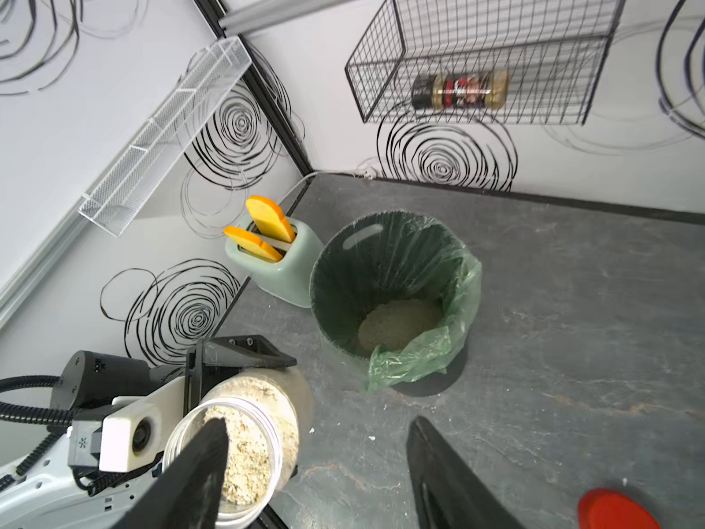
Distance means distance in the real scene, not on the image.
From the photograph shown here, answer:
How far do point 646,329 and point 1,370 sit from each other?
105.4 cm

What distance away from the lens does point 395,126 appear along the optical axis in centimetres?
69.9

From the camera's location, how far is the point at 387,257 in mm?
475

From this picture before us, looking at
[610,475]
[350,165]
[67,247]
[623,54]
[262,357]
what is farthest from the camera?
[350,165]

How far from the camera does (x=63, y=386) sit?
0.787 ft

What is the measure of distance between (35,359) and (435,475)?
30.21 inches

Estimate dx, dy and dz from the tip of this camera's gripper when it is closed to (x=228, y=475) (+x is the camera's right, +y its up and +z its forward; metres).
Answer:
(-0.066, -0.070, 0.079)

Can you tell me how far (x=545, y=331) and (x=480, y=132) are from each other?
1.187 feet

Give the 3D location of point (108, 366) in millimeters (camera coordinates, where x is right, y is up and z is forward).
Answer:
(-228, -89, 250)

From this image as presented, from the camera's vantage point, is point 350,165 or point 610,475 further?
point 350,165

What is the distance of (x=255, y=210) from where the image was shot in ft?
1.885

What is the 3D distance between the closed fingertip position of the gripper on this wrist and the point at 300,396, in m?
0.129

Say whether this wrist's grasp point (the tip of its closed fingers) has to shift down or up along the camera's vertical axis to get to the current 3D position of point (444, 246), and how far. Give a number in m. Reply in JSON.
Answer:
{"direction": "up", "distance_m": 0.072}

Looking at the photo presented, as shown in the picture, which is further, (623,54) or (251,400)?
(623,54)

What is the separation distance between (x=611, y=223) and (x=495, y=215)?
0.569ft

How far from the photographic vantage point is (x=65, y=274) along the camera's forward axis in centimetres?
51.0

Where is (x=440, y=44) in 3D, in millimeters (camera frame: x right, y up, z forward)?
(137, 326, 489)

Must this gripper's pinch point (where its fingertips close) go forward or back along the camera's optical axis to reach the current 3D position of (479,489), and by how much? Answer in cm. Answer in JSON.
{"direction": "back", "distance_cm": 2.6}

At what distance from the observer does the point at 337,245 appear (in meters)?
0.438

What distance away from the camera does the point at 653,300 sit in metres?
0.490

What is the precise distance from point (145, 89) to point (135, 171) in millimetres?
164

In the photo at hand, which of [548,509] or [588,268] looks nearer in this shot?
[548,509]

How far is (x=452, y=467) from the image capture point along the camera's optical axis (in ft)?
0.245

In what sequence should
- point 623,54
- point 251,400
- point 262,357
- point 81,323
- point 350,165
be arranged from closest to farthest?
1. point 251,400
2. point 262,357
3. point 623,54
4. point 81,323
5. point 350,165

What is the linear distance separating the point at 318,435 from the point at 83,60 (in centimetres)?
75.6

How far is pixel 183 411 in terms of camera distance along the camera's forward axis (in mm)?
243

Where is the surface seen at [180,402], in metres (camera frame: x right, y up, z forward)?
(-0.150, -0.112, 0.241)
